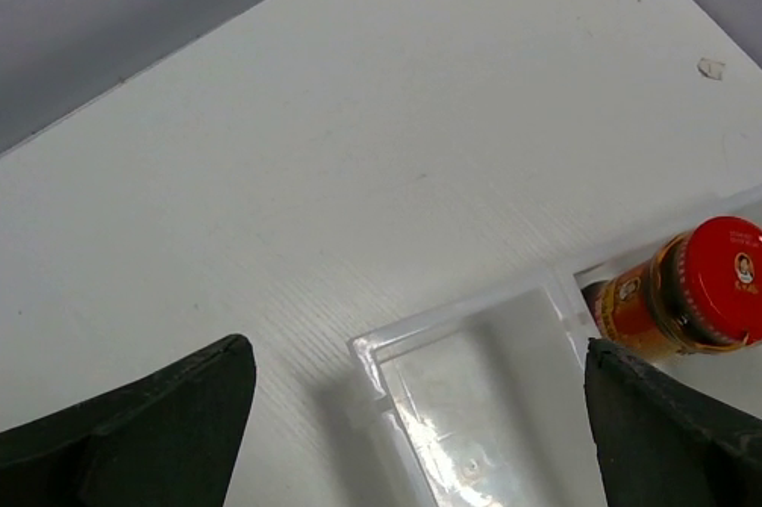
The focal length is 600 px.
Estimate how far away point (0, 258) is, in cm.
31.6
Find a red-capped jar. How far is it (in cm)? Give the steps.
Pixel: (714, 292)
Endpoints: (667, 244), (720, 351)
Size in the image = √((720 - 667)² + (351 - 244)²) = 119 px
True size ≈ 5.8 cm
Distance = focal length × true size / size in the image = 600 × 5.8 / 119 = 29.2 cm
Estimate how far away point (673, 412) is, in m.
0.094
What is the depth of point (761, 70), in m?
0.550
